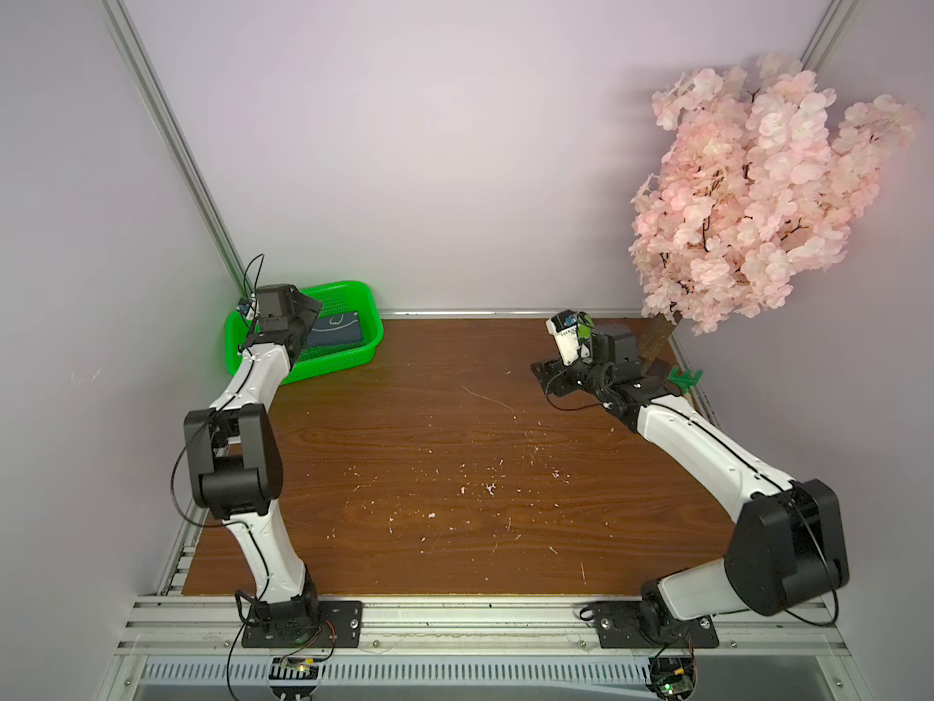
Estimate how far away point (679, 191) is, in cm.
68.3
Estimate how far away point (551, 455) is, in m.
0.955
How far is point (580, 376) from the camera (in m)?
0.734
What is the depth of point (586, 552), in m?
0.826
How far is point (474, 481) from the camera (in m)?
0.921
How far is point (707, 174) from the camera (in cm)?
67.6
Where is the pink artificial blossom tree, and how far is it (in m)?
(725, 216), 0.689 m
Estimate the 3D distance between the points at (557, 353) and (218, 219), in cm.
83.4
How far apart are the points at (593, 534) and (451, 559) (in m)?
0.288
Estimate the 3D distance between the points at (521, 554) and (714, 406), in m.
0.640
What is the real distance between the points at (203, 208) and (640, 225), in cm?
92.2
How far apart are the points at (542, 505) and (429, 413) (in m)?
0.324
